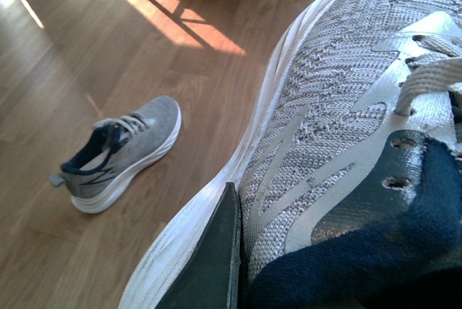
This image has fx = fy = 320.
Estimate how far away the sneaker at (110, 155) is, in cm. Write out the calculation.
Actual size: about 25.4 cm
Opposite edges: (71, 193), (172, 99)
Apparent size = sqrt((172 - 71)^2 + (193 - 99)^2) = 138 px
Depth = focal length * actual size / apparent size = 320 * 25.4 / 138 = 58.9 cm
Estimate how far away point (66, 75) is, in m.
0.75
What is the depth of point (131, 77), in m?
0.72
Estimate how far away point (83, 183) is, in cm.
51.7
